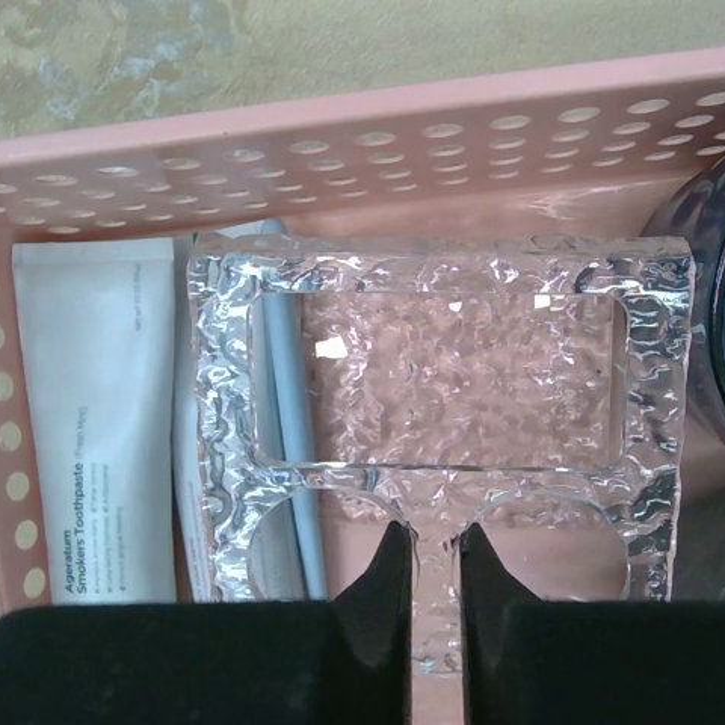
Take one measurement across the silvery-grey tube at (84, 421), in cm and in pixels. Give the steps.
Physical size ≈ 4.0 cm
Opposite edges: (32, 423), (171, 419)
Apparent size = √((171 − 32)² + (423 − 419)²) = 139 px
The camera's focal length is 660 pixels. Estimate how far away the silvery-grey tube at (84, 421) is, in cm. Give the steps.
Depth = focal length × physical size ÷ apparent size = 660 × 4.0 ÷ 139 = 19.0 cm
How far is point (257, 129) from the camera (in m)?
0.13
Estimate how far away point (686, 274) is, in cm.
12.5
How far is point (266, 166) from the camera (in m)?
0.15
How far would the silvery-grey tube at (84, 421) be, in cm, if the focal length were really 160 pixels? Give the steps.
Depth = focal length × physical size ÷ apparent size = 160 × 4.0 ÷ 139 = 4.6 cm
